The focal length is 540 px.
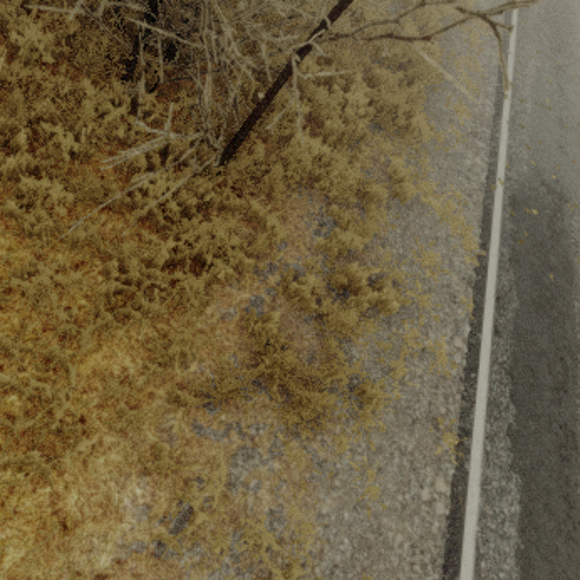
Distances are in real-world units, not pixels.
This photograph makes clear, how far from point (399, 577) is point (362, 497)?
901mm

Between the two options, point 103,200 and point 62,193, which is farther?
point 103,200

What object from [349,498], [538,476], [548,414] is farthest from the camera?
[548,414]

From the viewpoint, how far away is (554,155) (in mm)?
11098

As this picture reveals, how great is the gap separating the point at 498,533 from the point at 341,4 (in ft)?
20.8

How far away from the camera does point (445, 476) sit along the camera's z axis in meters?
6.94

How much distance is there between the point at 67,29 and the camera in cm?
631

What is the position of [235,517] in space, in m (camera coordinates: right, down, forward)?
(-0.50, 2.13, 5.59)

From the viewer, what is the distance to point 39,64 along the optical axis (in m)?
6.10

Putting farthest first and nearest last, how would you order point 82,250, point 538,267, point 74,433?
1. point 538,267
2. point 82,250
3. point 74,433

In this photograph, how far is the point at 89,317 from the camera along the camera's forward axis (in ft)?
17.6

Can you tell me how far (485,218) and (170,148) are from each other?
566cm

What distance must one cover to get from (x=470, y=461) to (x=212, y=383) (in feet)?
11.6

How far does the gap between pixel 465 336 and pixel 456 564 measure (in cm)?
293

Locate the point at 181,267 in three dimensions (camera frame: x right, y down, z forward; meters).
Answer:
(-1.24, -0.31, 6.37)

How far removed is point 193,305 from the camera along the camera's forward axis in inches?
242

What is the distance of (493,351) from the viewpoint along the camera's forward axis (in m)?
7.99

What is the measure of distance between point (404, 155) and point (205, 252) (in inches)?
172

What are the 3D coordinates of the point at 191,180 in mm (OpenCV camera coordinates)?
(-1153, -1342, 6357)

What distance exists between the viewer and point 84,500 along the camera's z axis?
518 centimetres

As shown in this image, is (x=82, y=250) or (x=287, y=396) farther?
(x=287, y=396)

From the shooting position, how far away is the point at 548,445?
7.77 m

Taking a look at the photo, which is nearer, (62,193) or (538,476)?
(62,193)
